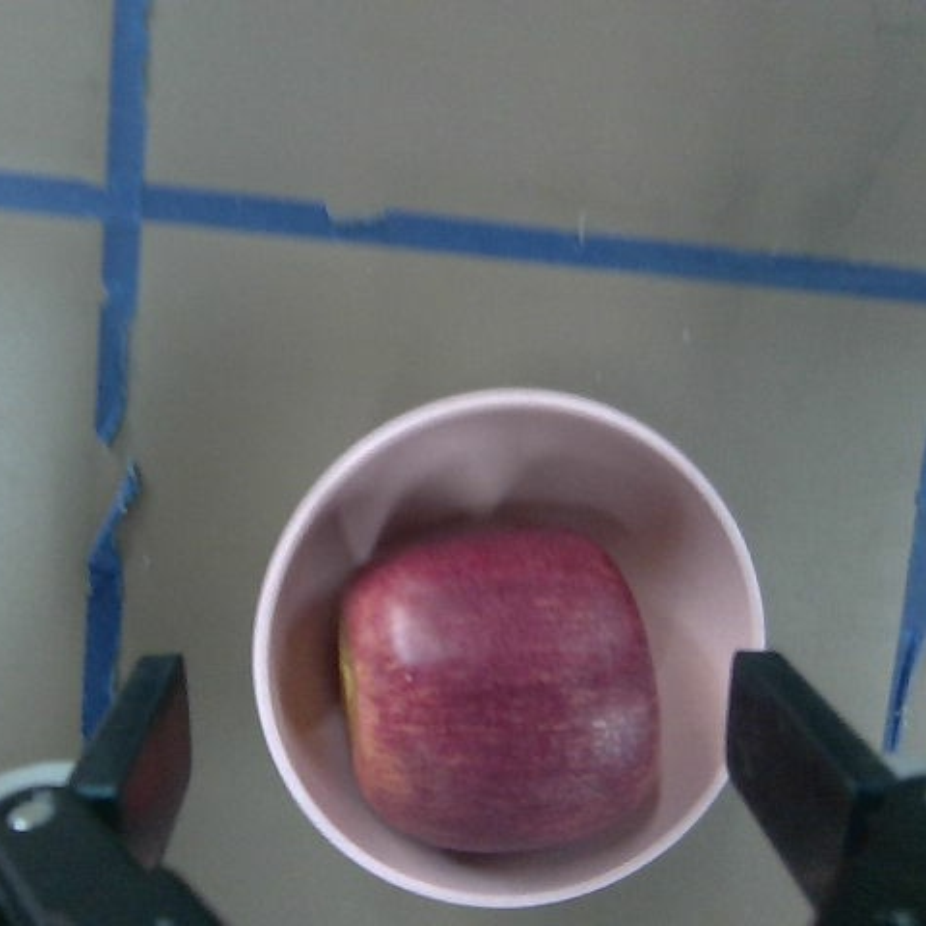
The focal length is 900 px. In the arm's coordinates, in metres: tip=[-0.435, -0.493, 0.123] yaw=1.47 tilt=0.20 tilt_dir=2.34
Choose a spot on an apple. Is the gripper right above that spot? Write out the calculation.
Apple: at (500, 687)
Where the gripper would land: (415, 613)
Offset right in the image ≈ 0.019 m
Offset up in the image ≈ -0.017 m
Image right, in the arm's axes = (cos(yaw), sin(yaw)) = (cos(1.47), sin(1.47)) = (0.101, 0.995)
Image up, in the arm's axes = (-sin(yaw), cos(yaw)) = (-0.995, 0.101)
Move = offset right * image right + offset up * image up = 0.019 * (0.101, 0.995) + (-0.017) * (-0.995, 0.101) = (0.019, 0.017) m
New position = tip + move = (-0.435, -0.493) + (0.019, 0.017) = (-0.416, -0.476) m
Distance to move = sqrt(0.019^2 + 0.017^2) = 0.025 m
Lined up (within 0.02 m)? 0.025 >= 0.02, so no
